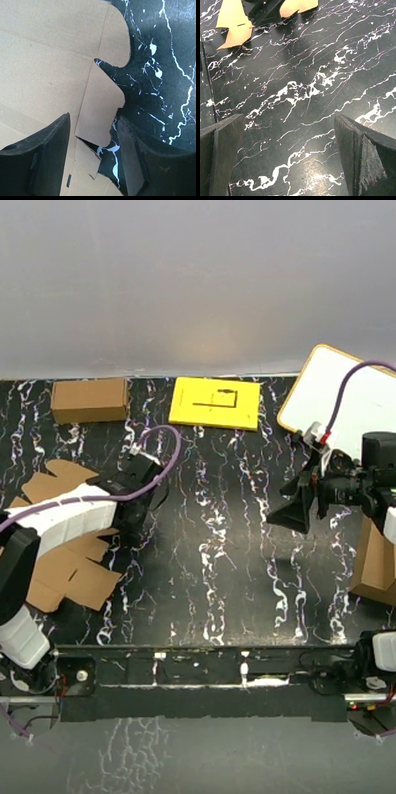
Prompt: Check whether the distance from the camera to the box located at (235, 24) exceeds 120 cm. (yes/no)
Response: No

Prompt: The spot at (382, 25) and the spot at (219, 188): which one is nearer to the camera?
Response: The spot at (219, 188)

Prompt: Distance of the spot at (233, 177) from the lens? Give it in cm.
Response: 32.3 cm

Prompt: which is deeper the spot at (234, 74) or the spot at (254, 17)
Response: The spot at (234, 74)

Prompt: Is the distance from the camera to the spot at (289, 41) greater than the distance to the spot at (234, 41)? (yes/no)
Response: No

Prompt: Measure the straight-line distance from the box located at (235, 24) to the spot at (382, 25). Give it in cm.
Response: 40.3 cm

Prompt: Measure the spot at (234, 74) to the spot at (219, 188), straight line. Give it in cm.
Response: 35.4 cm

